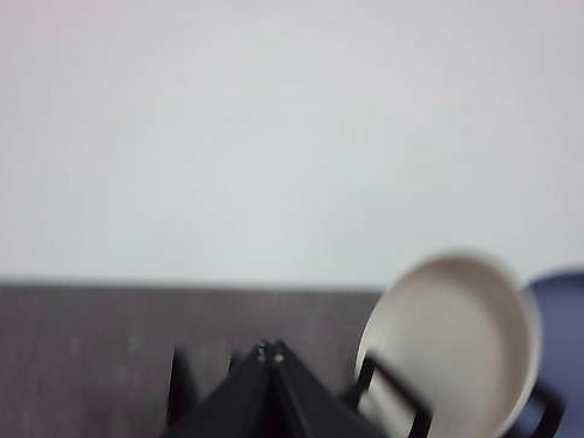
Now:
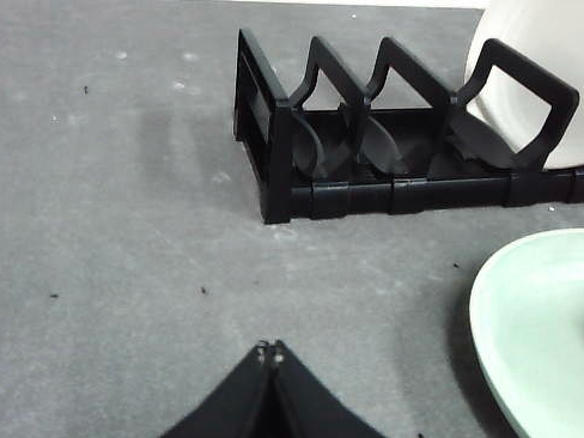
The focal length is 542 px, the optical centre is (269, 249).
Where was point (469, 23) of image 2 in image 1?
[366, 307]
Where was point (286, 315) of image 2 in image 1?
out of view
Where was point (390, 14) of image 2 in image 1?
[305, 301]
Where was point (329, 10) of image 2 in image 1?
[254, 295]
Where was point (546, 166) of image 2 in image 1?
out of view
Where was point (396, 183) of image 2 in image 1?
out of view
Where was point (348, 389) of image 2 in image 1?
out of view
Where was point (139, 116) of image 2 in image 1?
[84, 412]
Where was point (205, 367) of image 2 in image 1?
out of view
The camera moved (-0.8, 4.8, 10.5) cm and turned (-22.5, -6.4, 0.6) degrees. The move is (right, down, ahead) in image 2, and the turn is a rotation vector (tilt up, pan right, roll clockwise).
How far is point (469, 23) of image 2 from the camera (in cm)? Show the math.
Same point in image 1: (366, 307)
Lens distortion: small
Corrected for the turn = (366, 307) rotated by (22.5, 6.4, -0.6) degrees = (435, 86)
Shift in y = 86 - 23 = 63 px
Pixels from centre = 86 - 249 = -163 px
Depth = (focal length · move down - pixels from centre · move ahead) / shift = (542 · 4.8 - (-163) · 10.5) / 63 = (2601.6 - (-1711.5)) / 63 = 4313.1 / 63 = 68.5 cm
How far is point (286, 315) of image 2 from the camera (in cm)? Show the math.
Same point in image 1: out of view, so can't triangulate
Estimated depth ≈ 27.1 cm
